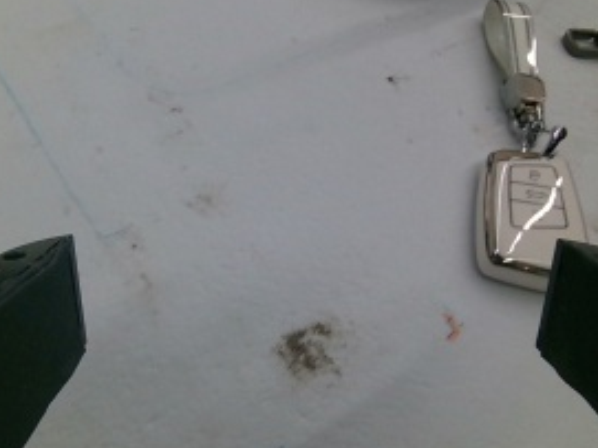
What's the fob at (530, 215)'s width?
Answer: 0.042 meters
